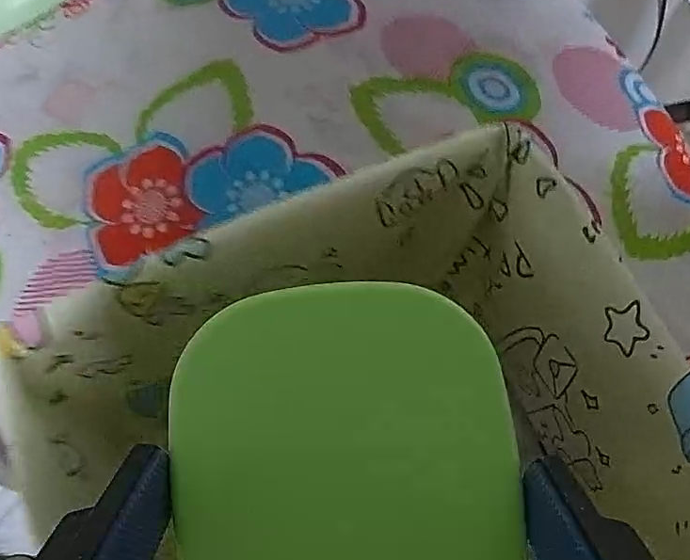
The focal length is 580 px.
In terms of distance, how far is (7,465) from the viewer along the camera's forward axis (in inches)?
7.97

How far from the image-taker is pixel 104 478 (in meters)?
0.142

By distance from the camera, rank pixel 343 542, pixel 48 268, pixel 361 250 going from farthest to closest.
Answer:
pixel 48 268 → pixel 361 250 → pixel 343 542

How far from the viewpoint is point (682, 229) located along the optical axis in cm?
25.5

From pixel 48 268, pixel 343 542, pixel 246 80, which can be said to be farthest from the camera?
pixel 246 80

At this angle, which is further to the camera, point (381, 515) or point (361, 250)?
point (361, 250)

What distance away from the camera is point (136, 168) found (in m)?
0.261

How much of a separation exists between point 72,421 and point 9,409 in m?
0.026

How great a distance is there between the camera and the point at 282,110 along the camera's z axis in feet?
0.906

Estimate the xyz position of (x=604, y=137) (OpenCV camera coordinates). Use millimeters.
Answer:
(136, -75, 276)

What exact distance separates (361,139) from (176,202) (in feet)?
0.298

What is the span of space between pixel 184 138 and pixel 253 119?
0.116ft

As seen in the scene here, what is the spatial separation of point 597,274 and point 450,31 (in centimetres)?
21.8

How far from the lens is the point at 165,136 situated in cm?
27.0

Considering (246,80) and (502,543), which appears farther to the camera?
(246,80)

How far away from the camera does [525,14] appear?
1.030ft

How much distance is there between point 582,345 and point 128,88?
0.257m

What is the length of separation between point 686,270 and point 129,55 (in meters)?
0.315

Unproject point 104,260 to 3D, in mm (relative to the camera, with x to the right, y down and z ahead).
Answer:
(-107, -9, 241)

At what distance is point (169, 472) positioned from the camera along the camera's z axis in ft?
0.365

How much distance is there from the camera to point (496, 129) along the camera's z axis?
0.148m

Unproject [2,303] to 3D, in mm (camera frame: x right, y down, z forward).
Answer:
(-157, 9, 232)

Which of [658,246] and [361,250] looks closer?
[361,250]
